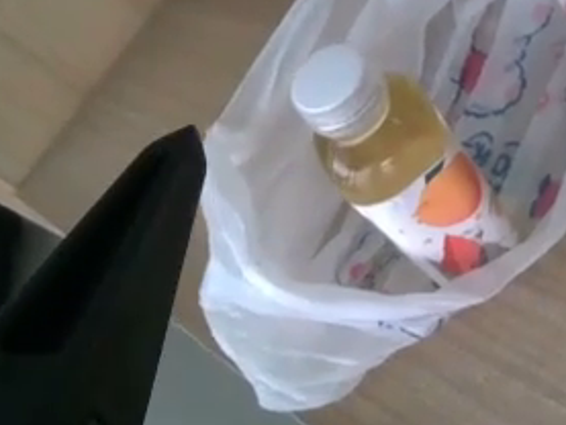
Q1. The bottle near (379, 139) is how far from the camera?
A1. 28.9 centimetres

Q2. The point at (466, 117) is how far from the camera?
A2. 45.5 centimetres

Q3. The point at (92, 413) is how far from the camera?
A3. 8.2 centimetres

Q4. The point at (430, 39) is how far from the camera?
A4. 49.4 centimetres

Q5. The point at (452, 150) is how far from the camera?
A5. 30.8 centimetres

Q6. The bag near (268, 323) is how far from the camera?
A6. 39.8 centimetres

